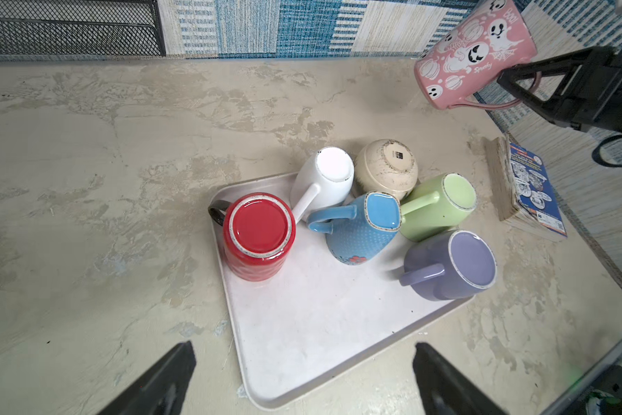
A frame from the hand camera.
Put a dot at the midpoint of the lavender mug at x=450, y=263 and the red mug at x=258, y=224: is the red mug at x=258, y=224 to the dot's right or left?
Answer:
left
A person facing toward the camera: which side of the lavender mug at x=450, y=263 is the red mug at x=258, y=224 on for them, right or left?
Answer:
right
